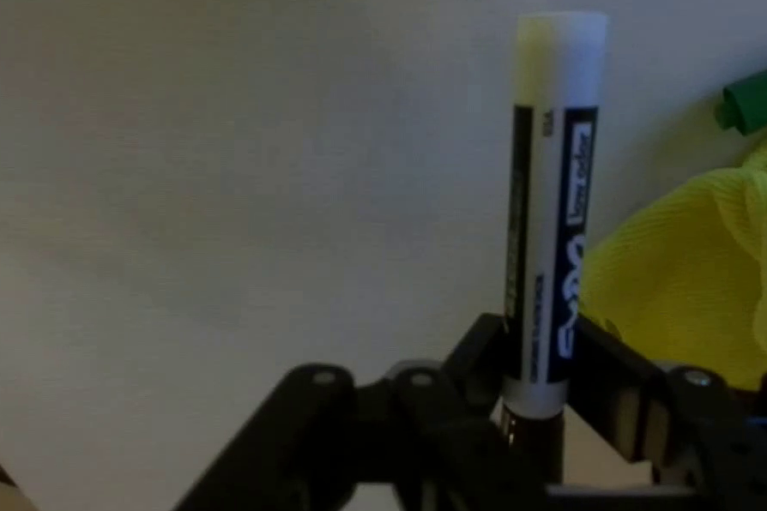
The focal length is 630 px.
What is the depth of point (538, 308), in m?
0.136
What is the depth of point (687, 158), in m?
0.225
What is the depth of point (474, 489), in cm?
8.8
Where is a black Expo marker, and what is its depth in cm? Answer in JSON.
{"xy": [555, 196], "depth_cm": 12.6}
